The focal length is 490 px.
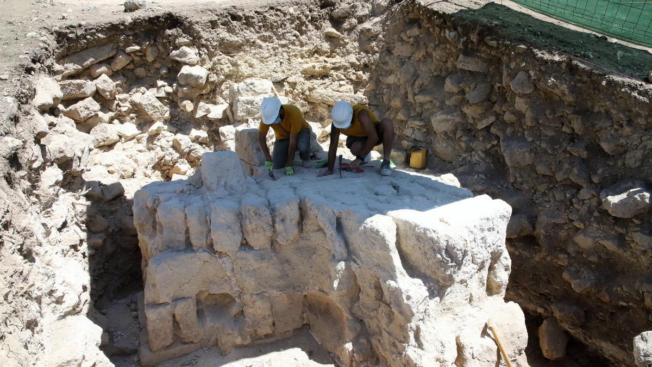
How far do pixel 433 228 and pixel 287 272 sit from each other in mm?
1399

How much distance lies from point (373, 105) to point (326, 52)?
3.60 feet

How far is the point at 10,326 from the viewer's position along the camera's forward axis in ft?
9.77

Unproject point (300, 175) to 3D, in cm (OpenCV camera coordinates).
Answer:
(-25, -7, 479)

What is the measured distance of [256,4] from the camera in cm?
703

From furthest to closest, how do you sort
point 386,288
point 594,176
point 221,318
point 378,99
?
point 378,99
point 594,176
point 221,318
point 386,288

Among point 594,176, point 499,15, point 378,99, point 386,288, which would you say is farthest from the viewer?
point 378,99

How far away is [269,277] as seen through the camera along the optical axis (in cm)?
416

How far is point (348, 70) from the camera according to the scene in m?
7.58

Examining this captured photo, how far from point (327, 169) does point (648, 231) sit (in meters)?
3.05

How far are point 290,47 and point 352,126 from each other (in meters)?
2.74

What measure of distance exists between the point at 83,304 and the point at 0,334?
1.38 m

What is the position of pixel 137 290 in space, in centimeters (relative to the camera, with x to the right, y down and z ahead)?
(-202, 115, 527)

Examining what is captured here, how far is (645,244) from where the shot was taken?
15.0ft

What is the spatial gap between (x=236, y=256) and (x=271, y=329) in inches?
29.7

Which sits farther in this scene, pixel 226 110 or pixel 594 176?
pixel 226 110

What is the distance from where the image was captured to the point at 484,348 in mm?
3711

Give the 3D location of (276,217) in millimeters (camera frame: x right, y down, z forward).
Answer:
(-398, 273, 3982)

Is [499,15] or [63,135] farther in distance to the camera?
[499,15]

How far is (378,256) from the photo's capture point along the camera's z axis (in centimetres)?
361

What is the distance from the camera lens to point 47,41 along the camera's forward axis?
5562 mm

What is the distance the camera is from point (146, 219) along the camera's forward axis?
4.32m

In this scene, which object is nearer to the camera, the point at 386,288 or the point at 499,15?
the point at 386,288
